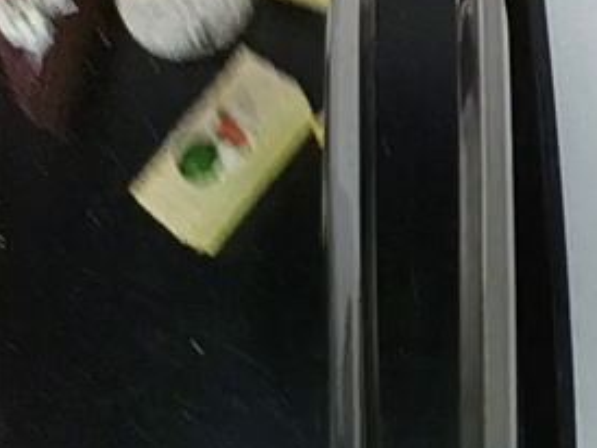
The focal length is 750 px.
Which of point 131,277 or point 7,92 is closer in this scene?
point 131,277

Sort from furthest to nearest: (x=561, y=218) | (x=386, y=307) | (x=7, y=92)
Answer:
1. (x=7, y=92)
2. (x=386, y=307)
3. (x=561, y=218)

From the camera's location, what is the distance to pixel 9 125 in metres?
0.306

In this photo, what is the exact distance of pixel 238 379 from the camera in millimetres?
276

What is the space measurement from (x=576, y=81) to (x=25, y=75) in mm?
212

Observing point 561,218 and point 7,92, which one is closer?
point 561,218

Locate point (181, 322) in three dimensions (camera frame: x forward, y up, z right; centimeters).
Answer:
(28.2, -3.7, -4.5)

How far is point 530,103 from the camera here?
256 mm

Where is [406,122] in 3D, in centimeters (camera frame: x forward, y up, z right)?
(28.1, 3.9, 4.0)

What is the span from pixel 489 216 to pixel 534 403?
189mm

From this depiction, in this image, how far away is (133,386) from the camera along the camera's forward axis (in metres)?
0.282

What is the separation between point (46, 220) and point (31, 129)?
0.040 meters

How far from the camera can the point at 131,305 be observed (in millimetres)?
286

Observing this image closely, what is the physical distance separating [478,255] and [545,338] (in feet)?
0.583

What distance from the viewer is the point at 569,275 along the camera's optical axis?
10.40 inches

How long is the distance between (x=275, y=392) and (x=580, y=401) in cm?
11.4

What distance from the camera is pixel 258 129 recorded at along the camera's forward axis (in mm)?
250

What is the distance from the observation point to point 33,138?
303mm

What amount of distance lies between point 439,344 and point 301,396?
0.178 ft

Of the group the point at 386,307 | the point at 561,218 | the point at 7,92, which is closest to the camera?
the point at 561,218

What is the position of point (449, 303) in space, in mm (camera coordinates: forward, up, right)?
(268, -29, 55)

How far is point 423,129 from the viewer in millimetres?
280

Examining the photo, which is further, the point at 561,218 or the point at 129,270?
the point at 129,270
